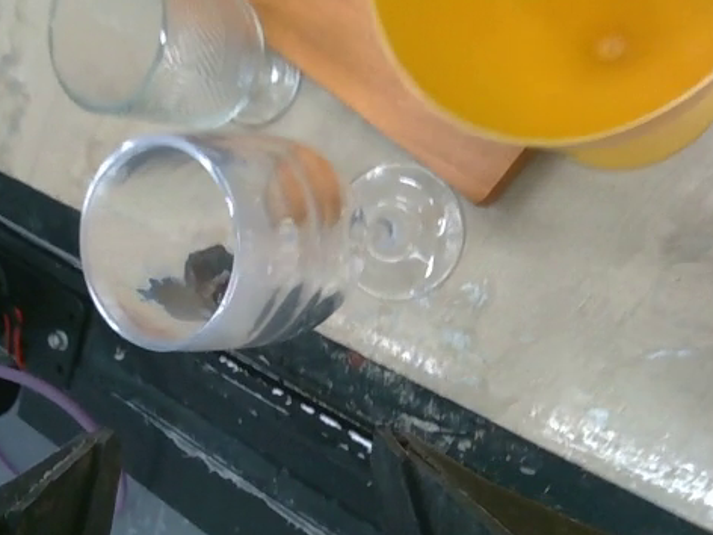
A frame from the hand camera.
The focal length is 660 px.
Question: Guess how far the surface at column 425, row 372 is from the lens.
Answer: Around 0.333 metres

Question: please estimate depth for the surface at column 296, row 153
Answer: Around 0.202 metres

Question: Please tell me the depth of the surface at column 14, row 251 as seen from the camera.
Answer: Around 0.448 metres

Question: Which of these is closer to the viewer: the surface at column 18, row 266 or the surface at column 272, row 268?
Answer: The surface at column 272, row 268

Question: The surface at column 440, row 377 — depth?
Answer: Around 0.330 metres

